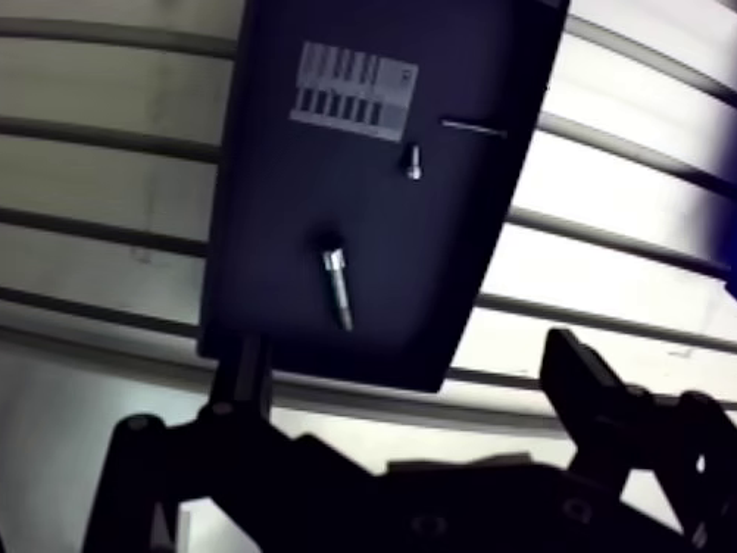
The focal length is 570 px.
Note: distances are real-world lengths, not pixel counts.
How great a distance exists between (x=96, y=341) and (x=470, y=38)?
0.828 ft

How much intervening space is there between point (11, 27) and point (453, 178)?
22.8 cm

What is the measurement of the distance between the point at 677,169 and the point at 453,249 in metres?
0.141

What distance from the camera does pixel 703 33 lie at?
238 millimetres

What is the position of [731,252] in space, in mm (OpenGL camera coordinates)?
(225, 15, -295)

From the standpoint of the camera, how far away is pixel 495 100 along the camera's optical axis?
0.797 ft

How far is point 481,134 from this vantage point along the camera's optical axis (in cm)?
25.0

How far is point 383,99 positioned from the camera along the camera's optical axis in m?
0.239

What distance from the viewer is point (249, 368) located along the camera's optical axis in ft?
0.464

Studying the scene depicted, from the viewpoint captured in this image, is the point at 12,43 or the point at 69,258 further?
the point at 69,258

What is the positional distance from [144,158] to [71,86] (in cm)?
5.1

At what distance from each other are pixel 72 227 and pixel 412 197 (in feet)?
0.567

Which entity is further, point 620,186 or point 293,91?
point 620,186

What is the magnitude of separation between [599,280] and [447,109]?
0.134m

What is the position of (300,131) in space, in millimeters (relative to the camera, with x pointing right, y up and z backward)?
(-29, 64, -242)

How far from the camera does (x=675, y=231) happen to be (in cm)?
29.1

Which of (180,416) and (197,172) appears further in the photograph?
(180,416)

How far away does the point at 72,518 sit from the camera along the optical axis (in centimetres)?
34.6

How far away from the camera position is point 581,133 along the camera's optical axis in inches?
10.46

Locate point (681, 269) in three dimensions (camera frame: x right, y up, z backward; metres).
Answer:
(0.190, 0.004, -0.304)

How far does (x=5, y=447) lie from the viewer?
30.9 cm
